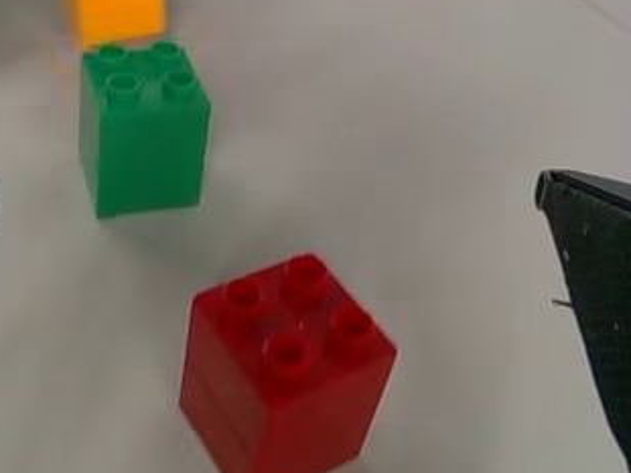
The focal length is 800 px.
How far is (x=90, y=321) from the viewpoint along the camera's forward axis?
20.9cm

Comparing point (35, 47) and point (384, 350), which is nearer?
point (384, 350)

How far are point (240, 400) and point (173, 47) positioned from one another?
11.3 centimetres

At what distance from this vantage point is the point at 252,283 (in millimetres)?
172

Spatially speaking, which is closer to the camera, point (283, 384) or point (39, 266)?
point (283, 384)

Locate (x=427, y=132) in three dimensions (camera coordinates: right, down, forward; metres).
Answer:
(0.041, -0.039, 0.298)

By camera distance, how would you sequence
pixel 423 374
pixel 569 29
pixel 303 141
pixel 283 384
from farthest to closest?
1. pixel 569 29
2. pixel 303 141
3. pixel 423 374
4. pixel 283 384

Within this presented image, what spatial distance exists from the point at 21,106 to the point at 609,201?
0.732ft

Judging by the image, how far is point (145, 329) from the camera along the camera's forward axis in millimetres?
211

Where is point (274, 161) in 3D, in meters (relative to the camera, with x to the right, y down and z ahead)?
(-0.014, -0.026, 0.271)

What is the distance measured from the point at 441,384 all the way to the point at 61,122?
14.8cm

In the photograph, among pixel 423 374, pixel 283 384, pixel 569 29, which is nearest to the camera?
pixel 283 384

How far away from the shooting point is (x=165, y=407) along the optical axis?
0.20m

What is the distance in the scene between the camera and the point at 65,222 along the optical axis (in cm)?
23.3

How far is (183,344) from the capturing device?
0.21 meters

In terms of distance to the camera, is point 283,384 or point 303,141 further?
point 303,141

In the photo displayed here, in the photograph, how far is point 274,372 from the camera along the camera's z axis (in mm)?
156

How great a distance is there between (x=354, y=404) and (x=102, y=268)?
88 mm

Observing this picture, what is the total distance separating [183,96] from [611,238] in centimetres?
14.7

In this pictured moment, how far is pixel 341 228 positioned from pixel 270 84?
0.256 ft

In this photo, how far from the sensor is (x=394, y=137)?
29.2 cm

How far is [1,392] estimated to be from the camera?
0.619 feet

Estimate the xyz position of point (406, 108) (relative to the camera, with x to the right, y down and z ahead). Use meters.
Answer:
(0.035, -0.049, 0.308)
